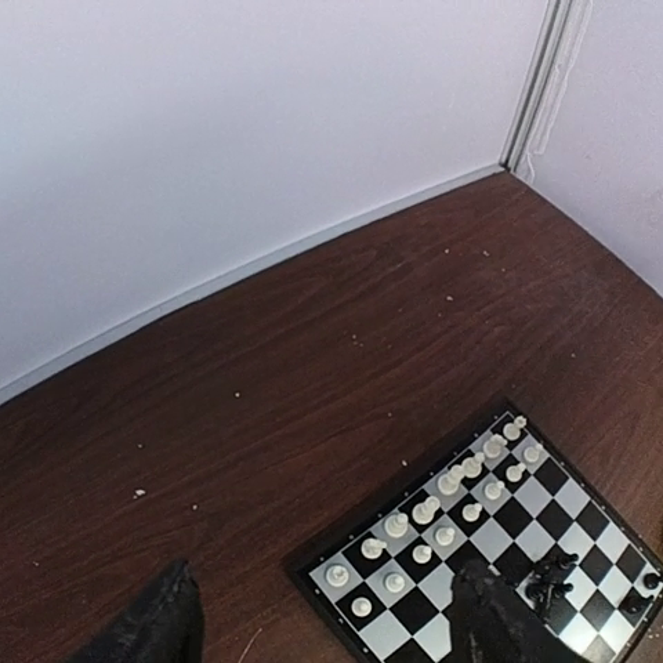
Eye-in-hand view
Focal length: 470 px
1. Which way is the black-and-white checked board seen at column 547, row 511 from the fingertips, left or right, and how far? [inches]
Right: 8.3 inches
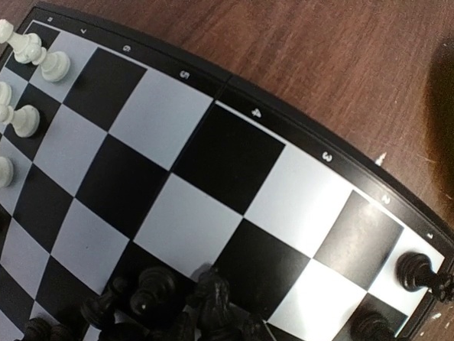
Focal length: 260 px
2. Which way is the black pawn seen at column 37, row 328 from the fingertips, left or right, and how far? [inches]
Left: 3.6 inches
